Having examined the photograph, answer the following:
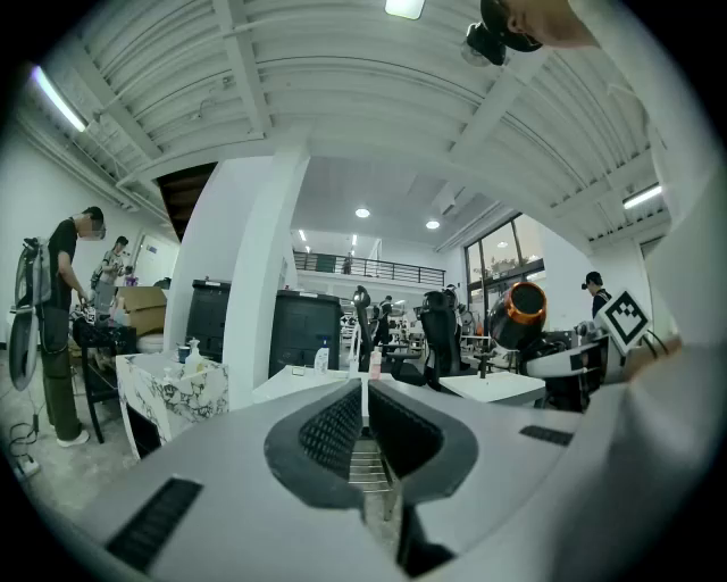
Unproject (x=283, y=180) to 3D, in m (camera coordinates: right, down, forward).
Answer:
(-0.613, -0.844, 1.081)

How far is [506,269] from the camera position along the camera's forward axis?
17.213ft

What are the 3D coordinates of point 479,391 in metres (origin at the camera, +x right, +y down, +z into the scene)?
(0.720, 0.624, 0.871)

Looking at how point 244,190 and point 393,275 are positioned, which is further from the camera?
point 393,275

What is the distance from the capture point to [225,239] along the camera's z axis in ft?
4.459

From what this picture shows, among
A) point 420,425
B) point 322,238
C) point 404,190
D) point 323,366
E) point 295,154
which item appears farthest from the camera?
point 322,238

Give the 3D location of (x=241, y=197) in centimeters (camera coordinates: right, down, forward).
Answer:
(-124.8, -96.3, 137.8)

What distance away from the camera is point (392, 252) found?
24.777 feet

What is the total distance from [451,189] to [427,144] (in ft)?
13.799

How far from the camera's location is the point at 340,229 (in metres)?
6.625

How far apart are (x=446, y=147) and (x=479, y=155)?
1.296 ft

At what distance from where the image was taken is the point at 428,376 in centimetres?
143.5

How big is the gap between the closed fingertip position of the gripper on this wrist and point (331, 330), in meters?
1.265

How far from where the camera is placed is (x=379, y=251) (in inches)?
292.03

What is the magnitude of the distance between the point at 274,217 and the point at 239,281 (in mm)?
476

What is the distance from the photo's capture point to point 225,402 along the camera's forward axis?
747 millimetres

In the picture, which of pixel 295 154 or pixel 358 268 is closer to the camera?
pixel 295 154

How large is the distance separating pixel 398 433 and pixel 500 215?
7.093 meters

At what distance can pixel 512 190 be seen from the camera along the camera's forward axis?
1582mm

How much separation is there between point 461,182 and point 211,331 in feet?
9.438

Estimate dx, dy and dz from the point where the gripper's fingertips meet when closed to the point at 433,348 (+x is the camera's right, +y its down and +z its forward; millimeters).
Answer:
(621, 464, 1371)

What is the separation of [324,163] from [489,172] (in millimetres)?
4069

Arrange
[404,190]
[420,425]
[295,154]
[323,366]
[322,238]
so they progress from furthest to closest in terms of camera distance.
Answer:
1. [322,238]
2. [404,190]
3. [295,154]
4. [323,366]
5. [420,425]

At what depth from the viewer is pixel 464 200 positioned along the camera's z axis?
5017mm

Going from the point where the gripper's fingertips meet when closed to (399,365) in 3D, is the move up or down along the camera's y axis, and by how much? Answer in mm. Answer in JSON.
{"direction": "down", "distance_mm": 491}

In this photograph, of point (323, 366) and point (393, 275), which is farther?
point (393, 275)

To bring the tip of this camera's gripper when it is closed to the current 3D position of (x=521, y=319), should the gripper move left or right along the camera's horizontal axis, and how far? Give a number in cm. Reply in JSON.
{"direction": "right", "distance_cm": 20.9}
